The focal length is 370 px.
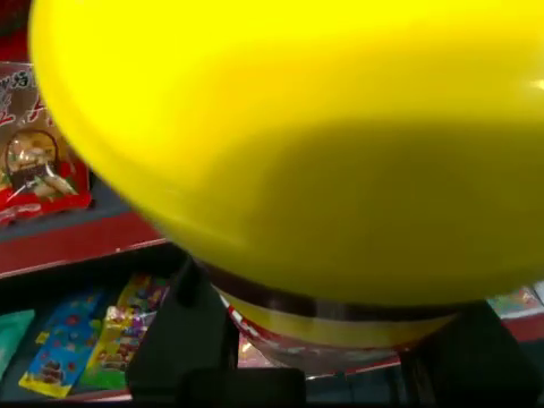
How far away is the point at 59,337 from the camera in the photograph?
2.680ft

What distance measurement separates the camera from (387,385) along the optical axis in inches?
35.96

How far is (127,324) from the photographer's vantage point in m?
0.786

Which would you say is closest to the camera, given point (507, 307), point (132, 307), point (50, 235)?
point (50, 235)

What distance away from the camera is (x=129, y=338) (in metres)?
0.764

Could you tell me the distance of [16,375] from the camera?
79.3cm

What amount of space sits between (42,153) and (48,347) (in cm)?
57.9

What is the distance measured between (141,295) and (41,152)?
49.3 cm

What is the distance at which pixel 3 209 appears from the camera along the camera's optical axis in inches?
17.03

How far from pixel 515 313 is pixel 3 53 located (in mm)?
852

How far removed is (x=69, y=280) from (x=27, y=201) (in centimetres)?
58.3

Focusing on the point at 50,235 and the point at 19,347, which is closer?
the point at 50,235

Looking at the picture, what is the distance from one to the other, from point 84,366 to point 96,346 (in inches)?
1.74

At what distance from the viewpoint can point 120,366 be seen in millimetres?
724

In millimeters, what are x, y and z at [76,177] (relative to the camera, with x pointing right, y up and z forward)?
(-225, 30, 431)

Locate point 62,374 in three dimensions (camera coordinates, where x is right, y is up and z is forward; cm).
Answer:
(-43.3, -35.5, 76.4)

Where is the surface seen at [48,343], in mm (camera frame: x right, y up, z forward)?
(-490, -309, 811)

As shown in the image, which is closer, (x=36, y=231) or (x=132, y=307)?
(x=36, y=231)

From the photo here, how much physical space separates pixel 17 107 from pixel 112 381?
0.528 m

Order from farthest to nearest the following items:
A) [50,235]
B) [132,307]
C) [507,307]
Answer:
1. [132,307]
2. [507,307]
3. [50,235]

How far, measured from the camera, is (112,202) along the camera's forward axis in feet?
1.329

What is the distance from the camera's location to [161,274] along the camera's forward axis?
0.878 metres
